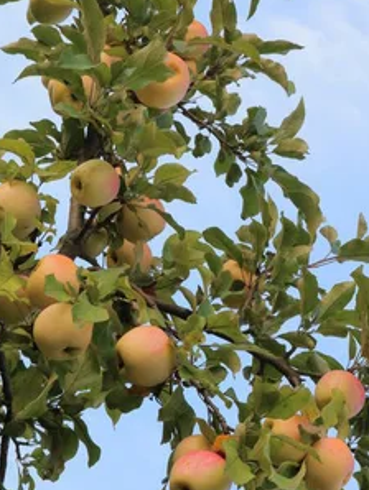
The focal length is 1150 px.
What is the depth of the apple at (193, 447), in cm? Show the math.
Endpoints: (171, 458), (210, 443)
True span: about 11.2 cm
Span in the image = sqrt((210 - 171)^2 + (458 - 443)^2) = 42 px
Depth = focal length * true span / span in the image = 1150 * 11.2 / 42 = 306.7 cm
